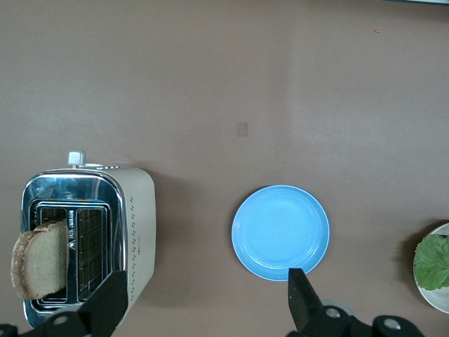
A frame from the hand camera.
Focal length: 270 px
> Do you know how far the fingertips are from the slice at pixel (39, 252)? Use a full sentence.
The distance separating the slice at pixel (39, 252) from the fingertips is 324 millimetres.
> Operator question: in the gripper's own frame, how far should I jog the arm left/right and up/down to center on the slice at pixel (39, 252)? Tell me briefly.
The gripper should go 246 millimetres left and 66 millimetres down.
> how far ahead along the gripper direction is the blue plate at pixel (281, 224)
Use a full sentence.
Along where the gripper points, the separation between its tips and the blue plate at pixel (281, 224) is 397 millimetres.
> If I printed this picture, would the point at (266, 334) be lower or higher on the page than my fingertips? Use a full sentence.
In the picture, the point at (266, 334) appears lower than the fingertips.
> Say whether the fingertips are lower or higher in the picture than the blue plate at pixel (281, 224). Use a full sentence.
The fingertips are lower in the picture.
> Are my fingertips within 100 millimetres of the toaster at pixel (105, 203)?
No.
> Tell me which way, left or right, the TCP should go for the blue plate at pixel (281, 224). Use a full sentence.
The blue plate at pixel (281, 224) lies to the gripper's right.
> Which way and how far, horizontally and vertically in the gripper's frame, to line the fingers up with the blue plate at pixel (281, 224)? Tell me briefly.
Shift 124 millimetres right and 83 millimetres down.
